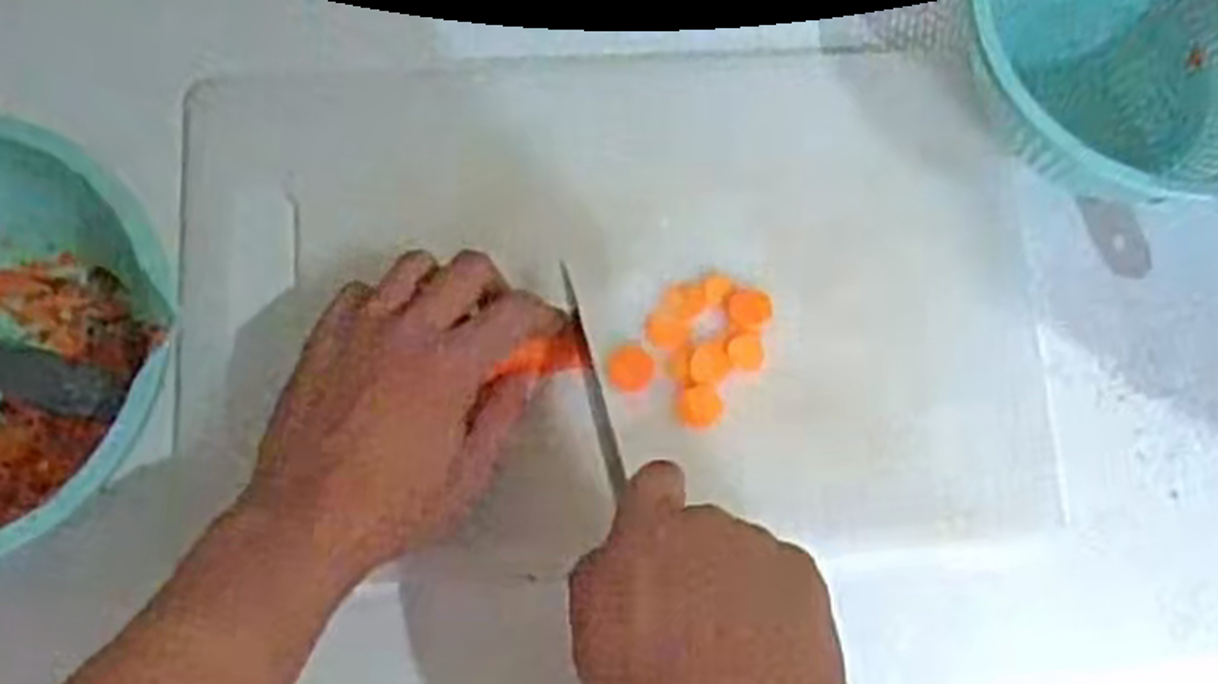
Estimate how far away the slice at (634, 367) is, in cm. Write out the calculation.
Edge pixels: (631, 342), (631, 392)
Physical size ≈ 2.3 cm
Apparent size = 392 - 342 = 50 px
Focal length ≈ 1210 px
Depth = focal length · physical size / apparent size = 1210 · 2.3 / 50 = 55.7 cm
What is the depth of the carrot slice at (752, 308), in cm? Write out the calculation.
Edge pixels: (725, 309), (772, 309)
Physical size ≈ 2.2 cm
Apparent size = 772 - 725 = 47 px
Depth = focal length · physical size / apparent size = 1210 · 2.2 / 47 = 56.6 cm
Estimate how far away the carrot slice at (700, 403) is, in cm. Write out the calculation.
Edge pixels: (675, 407), (725, 406)
Physical size ≈ 2.3 cm
Apparent size = √((725 - 675)² + (407 - 406)²) = 50 px
Depth = focal length · physical size / apparent size = 1210 · 2.3 / 50 = 55.7 cm
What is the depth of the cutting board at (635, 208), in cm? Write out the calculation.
Edge pixels: (177, 346), (1031, 302)
Physical size ≈ 40.3 cm
Apparent size = √((1031 - 177)² + (346 - 302)²) = 855 px
Depth = focal length · physical size / apparent size = 1210 · 40.3 / 855 = 57.0 cm
